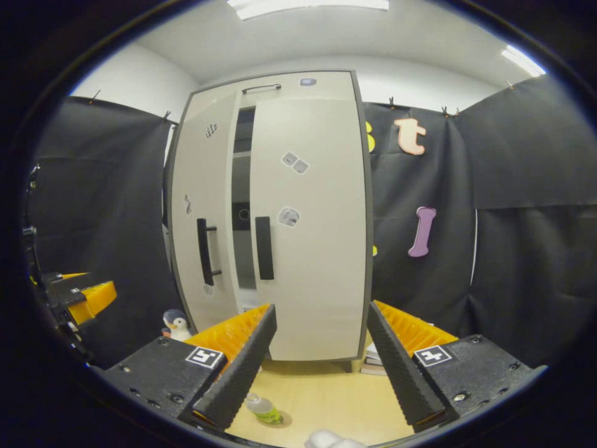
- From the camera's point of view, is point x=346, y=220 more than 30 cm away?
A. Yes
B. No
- A
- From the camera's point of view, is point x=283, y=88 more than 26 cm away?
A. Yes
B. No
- A
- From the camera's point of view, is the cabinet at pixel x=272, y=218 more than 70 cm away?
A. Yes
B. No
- B
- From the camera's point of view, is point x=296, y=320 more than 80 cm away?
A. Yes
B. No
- B
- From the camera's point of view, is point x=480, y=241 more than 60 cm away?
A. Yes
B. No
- A
